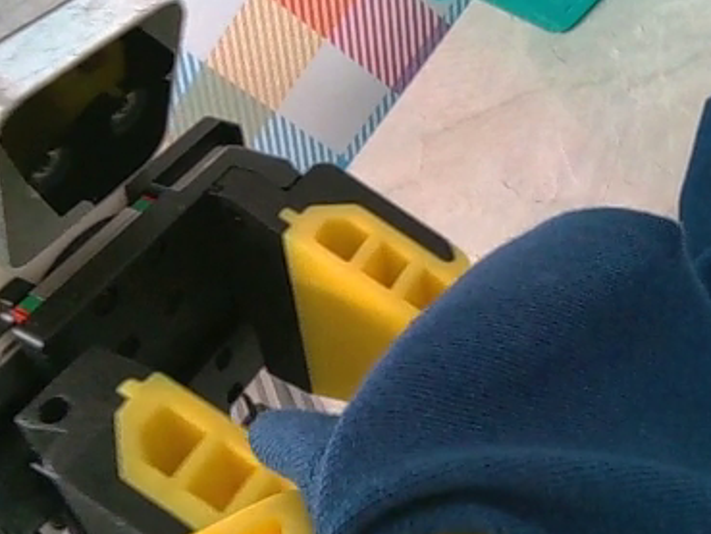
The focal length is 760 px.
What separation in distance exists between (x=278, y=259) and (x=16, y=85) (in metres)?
0.079

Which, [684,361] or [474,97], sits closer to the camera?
[684,361]

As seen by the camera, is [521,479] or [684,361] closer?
[521,479]

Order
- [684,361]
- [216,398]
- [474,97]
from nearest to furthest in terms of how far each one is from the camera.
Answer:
[684,361] < [216,398] < [474,97]

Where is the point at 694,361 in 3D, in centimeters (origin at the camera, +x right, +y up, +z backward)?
(5.3, -1.5, -12.2)

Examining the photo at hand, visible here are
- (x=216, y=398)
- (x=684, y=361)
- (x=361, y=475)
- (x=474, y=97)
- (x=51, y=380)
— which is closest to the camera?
(x=361, y=475)

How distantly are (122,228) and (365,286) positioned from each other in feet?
0.183

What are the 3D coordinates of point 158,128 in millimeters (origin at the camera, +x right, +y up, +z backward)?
(-40, 28, -150)

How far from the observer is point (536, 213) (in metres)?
0.489

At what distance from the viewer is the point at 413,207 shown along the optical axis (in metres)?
0.610

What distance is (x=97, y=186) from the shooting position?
0.475 ft

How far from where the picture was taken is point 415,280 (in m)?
0.165

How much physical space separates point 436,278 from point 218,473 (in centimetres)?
6.3

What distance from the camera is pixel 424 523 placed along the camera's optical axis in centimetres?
8.0

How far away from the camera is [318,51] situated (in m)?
0.742

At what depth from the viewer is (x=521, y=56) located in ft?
1.927

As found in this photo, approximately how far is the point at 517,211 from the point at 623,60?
0.385ft

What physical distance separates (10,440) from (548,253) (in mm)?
113

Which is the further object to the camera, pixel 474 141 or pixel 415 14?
pixel 415 14

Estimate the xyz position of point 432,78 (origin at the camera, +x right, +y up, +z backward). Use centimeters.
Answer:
(7.0, 17.2, -68.9)

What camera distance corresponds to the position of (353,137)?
79.1 centimetres

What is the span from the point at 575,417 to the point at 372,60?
0.697 metres

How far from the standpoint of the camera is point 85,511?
0.419 feet
